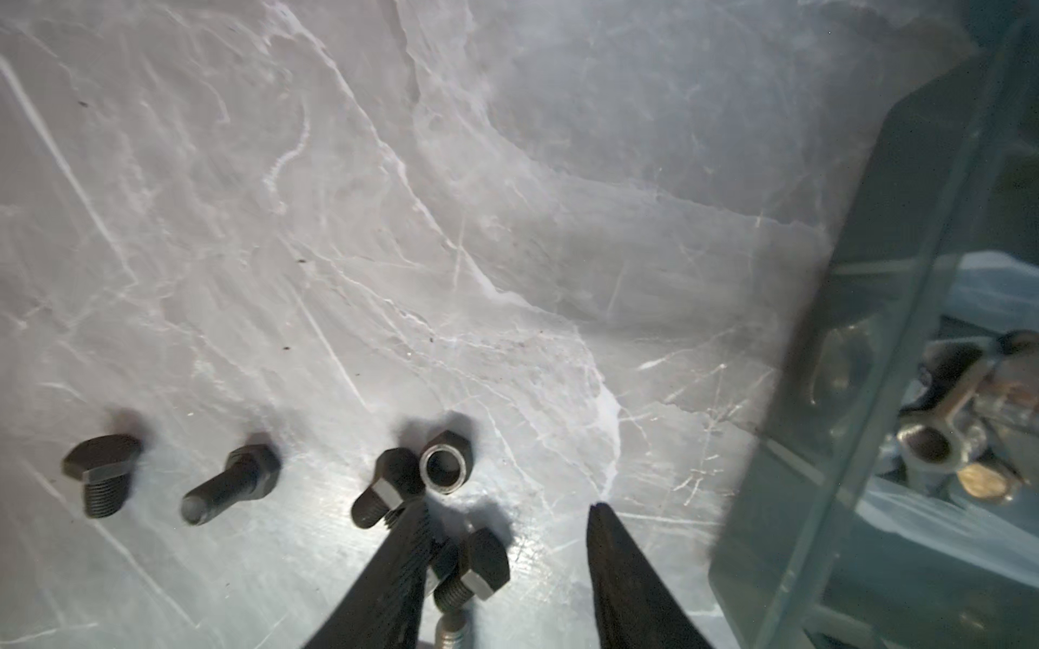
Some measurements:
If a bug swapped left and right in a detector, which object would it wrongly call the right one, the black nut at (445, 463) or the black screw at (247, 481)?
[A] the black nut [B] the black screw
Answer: B
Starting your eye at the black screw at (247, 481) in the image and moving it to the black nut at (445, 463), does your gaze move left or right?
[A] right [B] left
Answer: A
